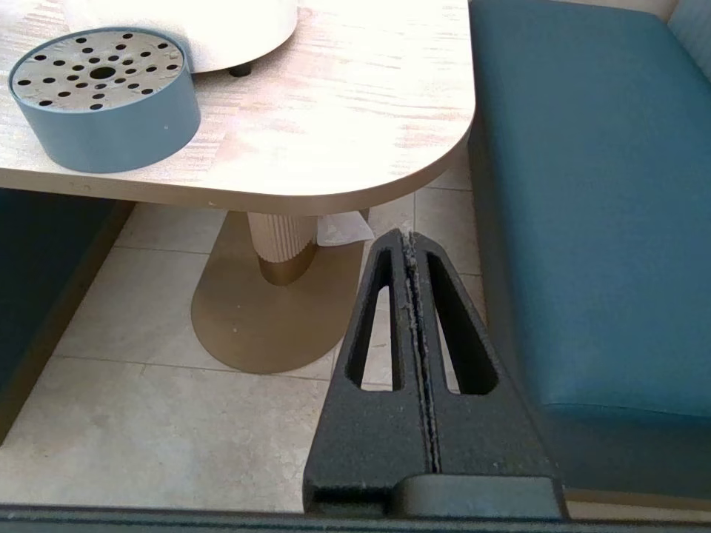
measured depth of the teal bench seat at pixel column 625, row 222: 73.2 cm.
the tiled floor at pixel column 129, row 415 depth value: 97.3 cm.
camera-to-point column 284, row 27 distance: 44.0 cm.
farther from viewpoint point column 584, row 389 vs point column 272, row 155: Point column 584, row 389.
lens-to-point column 25, row 72 distance: 33.4 cm.
range the tiled floor at pixel column 129, row 415 to point column 272, row 155: 82.8 cm.
